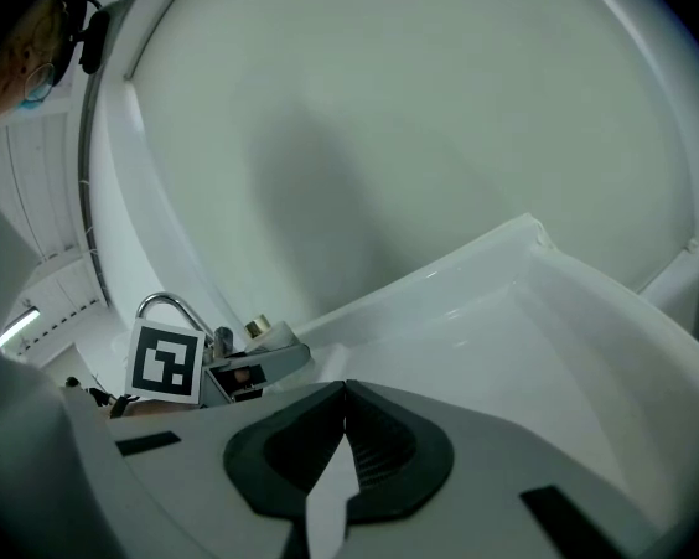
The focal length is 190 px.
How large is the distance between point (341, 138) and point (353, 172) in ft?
0.237

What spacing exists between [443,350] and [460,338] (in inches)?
0.81

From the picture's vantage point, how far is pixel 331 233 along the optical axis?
1.249 feet

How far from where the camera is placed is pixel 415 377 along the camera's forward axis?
0.161m

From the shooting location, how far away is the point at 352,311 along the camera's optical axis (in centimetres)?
25.8

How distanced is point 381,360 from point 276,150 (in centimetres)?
44.3

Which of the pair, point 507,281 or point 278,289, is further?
point 278,289

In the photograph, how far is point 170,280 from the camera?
46.4 cm

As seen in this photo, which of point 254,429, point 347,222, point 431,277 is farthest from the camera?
point 347,222

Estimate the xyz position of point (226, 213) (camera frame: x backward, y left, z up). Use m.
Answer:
(-0.448, 0.338, 0.185)

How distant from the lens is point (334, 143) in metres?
0.313

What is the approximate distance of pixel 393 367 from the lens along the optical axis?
0.187 metres

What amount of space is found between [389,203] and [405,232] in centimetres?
6.0

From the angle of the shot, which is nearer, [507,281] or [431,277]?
[507,281]

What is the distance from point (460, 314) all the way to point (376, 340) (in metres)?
0.109

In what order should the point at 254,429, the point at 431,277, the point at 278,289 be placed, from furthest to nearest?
the point at 278,289, the point at 431,277, the point at 254,429

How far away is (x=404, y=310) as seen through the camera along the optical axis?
228 millimetres

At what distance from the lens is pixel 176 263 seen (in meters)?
0.498

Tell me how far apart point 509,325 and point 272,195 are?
467 mm

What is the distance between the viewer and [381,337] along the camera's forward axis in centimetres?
23.6

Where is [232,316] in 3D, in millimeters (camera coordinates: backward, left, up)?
(-589, 415, -129)

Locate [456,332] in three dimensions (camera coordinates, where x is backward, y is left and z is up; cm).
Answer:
(-17.6, -11.2, -5.4)

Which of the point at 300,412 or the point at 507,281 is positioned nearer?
the point at 300,412
